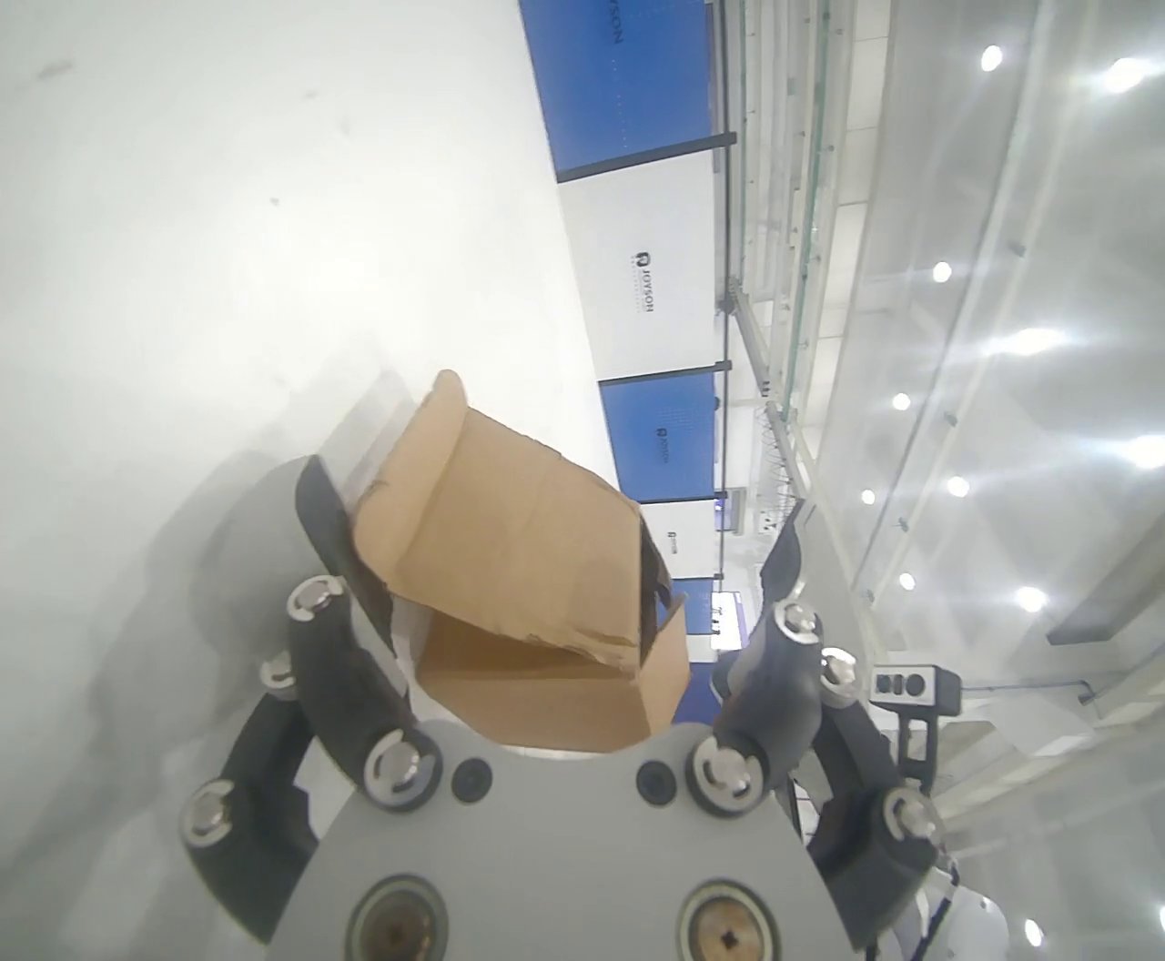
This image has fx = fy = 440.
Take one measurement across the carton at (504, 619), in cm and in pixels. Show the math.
True span: about 10.2 cm
Opposite edges: (444, 705), (603, 480)
Span in the image = sqrt((603 - 444)^2 + (705 - 480)^2) = 276 px
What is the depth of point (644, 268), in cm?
279.2
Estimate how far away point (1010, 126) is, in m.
2.81
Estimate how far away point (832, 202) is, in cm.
452.5
